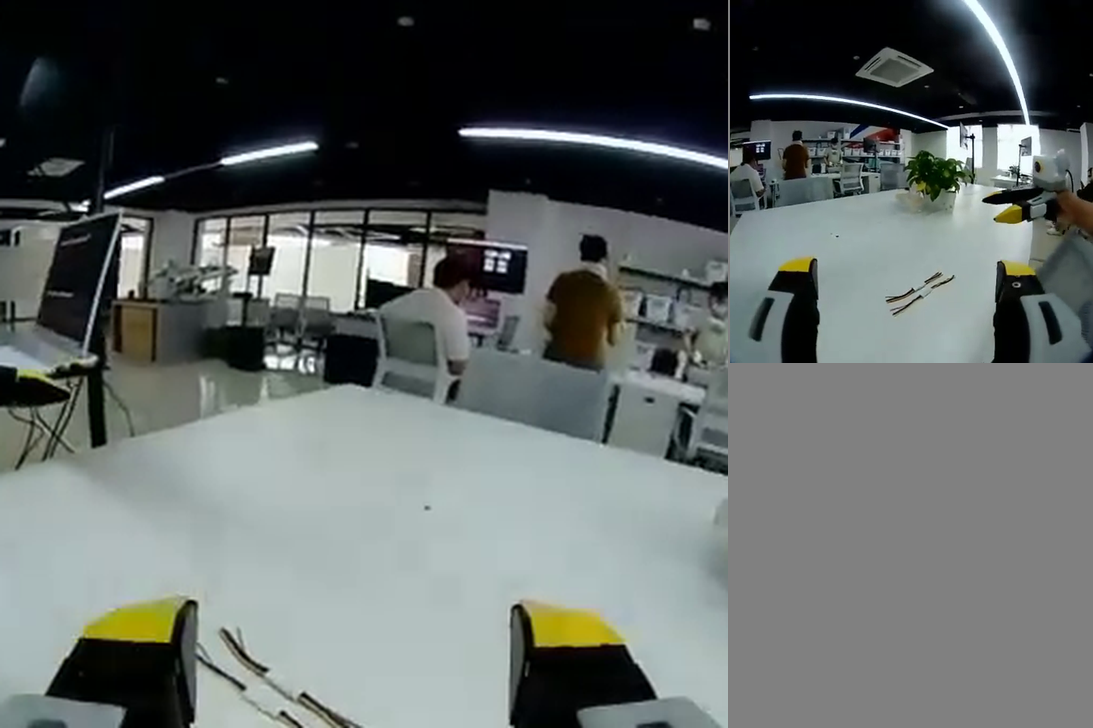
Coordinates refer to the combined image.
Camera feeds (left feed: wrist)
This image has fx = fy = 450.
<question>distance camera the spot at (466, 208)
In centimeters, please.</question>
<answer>Somewhere near 562.6 centimeters.</answer>
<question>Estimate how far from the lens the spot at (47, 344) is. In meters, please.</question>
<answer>0.670 meters.</answer>
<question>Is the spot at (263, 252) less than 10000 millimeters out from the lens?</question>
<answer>yep</answer>
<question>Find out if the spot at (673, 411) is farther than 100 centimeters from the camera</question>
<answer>yep</answer>
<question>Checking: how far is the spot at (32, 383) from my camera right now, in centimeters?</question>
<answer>I'd estimate 21.6 centimeters.</answer>
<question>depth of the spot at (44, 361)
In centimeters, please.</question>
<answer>It's about 58.0 centimeters away.</answer>
